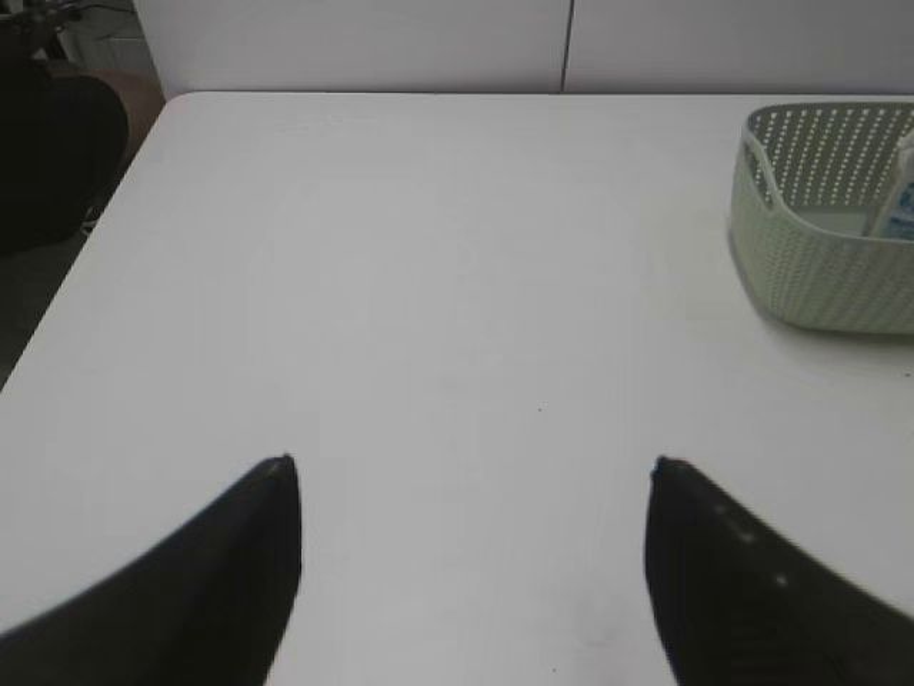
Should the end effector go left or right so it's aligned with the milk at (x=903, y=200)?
Right, judging by the image.

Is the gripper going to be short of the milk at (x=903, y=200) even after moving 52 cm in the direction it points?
nope

